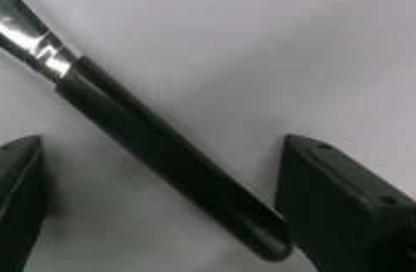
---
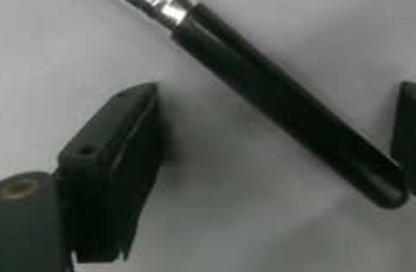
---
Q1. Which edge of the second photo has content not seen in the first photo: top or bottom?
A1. bottom

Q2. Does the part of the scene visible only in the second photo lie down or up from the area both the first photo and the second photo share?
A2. down

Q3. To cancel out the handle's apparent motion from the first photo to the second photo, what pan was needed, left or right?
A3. right

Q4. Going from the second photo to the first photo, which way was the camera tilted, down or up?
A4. up

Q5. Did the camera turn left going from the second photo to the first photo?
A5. no

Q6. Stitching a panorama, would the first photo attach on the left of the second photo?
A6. no

